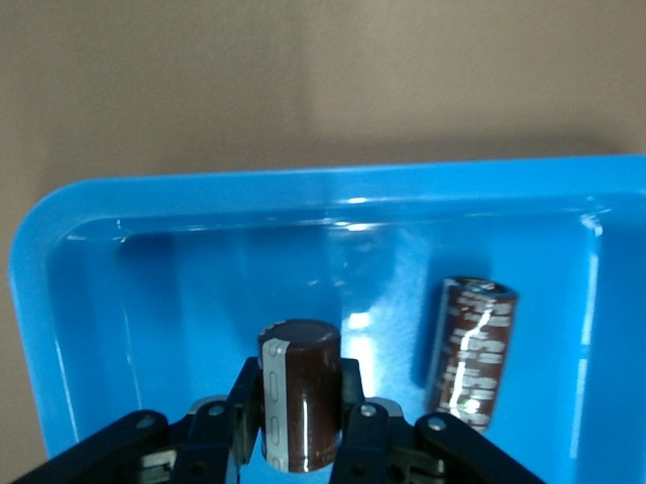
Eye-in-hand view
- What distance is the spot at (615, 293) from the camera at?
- 0.173 metres
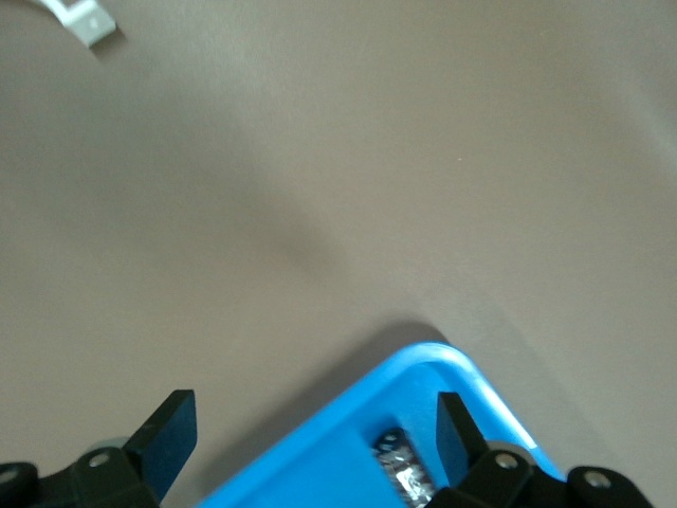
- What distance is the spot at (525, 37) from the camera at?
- 0.287 metres
